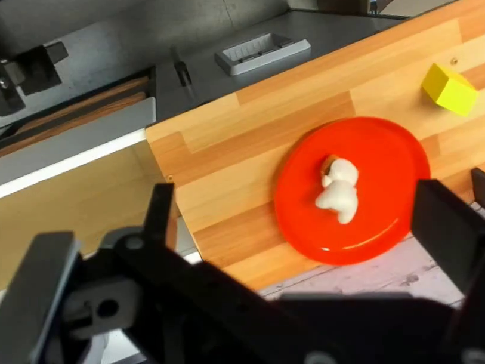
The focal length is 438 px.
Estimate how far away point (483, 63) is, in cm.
50.5
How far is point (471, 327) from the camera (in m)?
0.077
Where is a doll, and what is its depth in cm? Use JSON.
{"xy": [339, 191], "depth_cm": 49.6}
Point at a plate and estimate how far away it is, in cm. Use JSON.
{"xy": [387, 173], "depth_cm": 52.4}
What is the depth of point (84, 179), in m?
0.565
